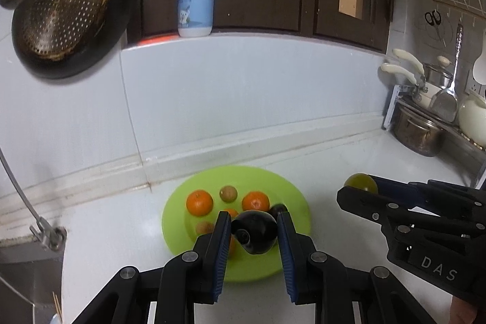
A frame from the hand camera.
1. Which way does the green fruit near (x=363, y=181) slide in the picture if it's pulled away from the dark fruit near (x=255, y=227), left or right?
right
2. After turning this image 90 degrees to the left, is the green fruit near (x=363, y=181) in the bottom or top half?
top
